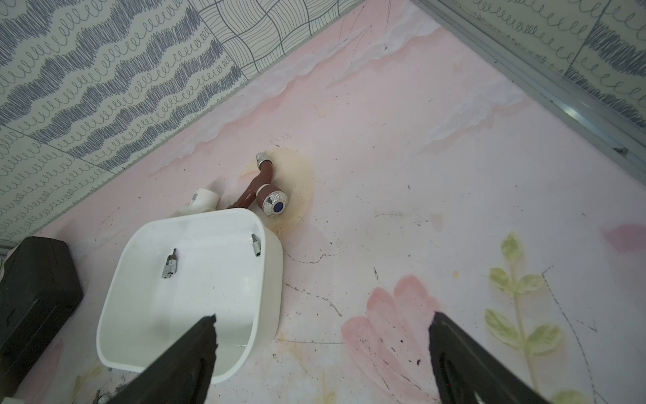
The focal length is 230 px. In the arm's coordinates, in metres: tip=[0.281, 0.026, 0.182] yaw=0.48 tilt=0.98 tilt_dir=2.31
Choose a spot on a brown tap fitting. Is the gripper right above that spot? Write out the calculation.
Brown tap fitting: pixel (261, 191)
Going straight down, the gripper lands at: (380, 323)
Offset right in the image ~ -0.138 m
Offset up in the image ~ 0.149 m
Image right, in the arm's axes = (cos(yaw), sin(yaw)) = (cos(0.48), sin(0.48)) = (0.887, 0.462)
Image up, in the arm's axes = (-sin(yaw), cos(yaw)) = (-0.462, 0.887)
Move = offset right * image right + offset up * image up = -0.138 * (0.887, 0.462) + 0.149 * (-0.462, 0.887) = (-0.191, 0.068) m
Target = tip + move = (0.281, 0.026) + (-0.191, 0.068) = (0.090, 0.094) m
Distance to move = sqrt((-0.191)**2 + 0.068**2) = 0.203 m
Lined up (within 0.02 m)? 0.203 >= 0.02, so no
